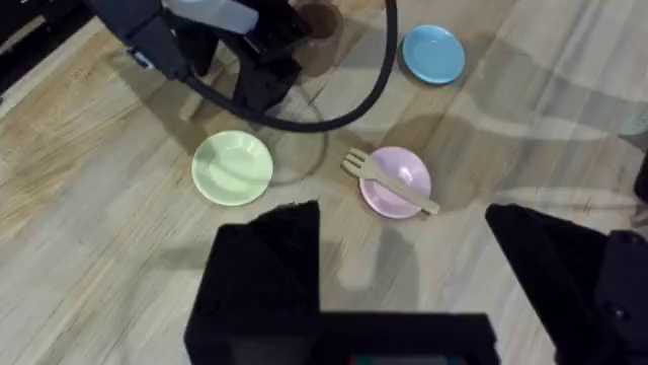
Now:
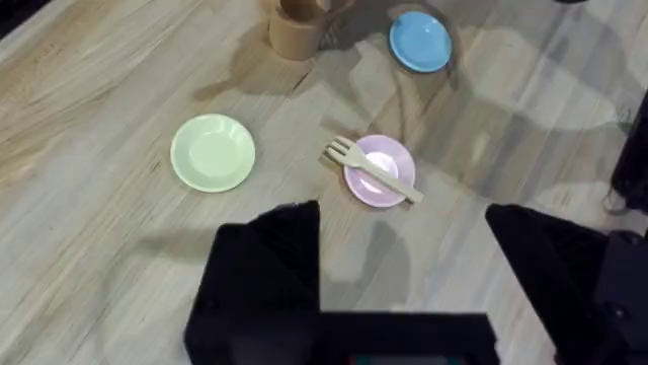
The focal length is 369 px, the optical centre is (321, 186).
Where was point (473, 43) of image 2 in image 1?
[486, 54]
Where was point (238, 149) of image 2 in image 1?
[256, 164]
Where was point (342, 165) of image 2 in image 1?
[358, 178]
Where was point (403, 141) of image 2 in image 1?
[418, 152]
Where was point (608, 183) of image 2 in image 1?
[630, 190]
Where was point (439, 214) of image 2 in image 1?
[456, 224]
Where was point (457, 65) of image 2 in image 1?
[470, 76]
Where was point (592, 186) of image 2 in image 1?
[614, 194]
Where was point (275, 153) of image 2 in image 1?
[292, 167]
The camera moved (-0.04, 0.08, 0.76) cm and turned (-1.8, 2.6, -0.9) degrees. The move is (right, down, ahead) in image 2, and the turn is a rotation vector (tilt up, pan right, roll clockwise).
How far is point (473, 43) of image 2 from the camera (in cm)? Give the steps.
Same point in image 1: (486, 54)
Lens distortion: small
Corrected for the turn = (486, 54) rotated by (1.8, -2.6, 0.9) degrees = (470, 46)
Shift in x = 470 − 473 = -3 px, too small to triangulate
Depth ≈ 46.9 cm
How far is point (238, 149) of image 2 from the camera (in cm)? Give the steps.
Same point in image 1: (256, 164)
Lens distortion: small
Corrected for the turn = (256, 164) rotated by (1.8, -2.6, 0.9) degrees = (239, 151)
Shift in y = 151 − 149 = 2 px, too small to triangulate
Depth ≈ 37.0 cm
